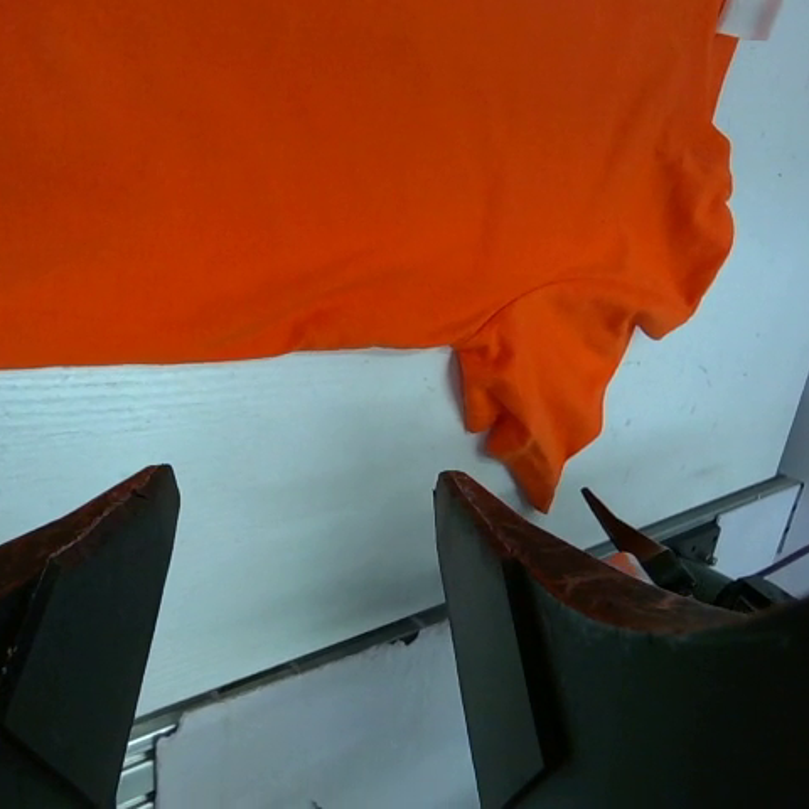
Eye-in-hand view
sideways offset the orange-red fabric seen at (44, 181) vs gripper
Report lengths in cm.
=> left 9.3
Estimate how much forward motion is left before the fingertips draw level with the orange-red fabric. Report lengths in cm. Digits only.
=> 12.4
